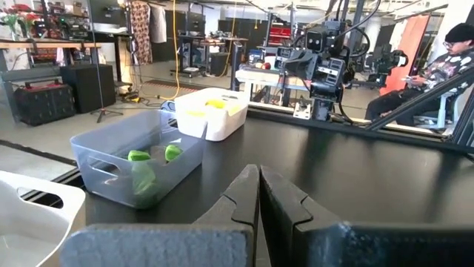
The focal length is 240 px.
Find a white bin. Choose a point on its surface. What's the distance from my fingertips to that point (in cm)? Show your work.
Where the fingertips would meet: at (260, 177), depth: about 11.0 cm
White bin: at (198, 114), depth: about 55.4 cm
Forward = object depth - fingertip depth = 55.4 - 11.0 = 44.4 cm
Right of the fingertips: about -10.3 cm
Down from the fingertips: about -6.8 cm
Distance = sqrt(forward^2 + right^2 + down^2) = sqrt(44.4^2 + (-10.3)^2 + (-6.8)^2) = 46.1 cm
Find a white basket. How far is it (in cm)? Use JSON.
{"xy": [37, 225], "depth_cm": 25.7}
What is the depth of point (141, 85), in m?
4.29
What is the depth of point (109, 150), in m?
0.41
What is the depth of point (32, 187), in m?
0.24
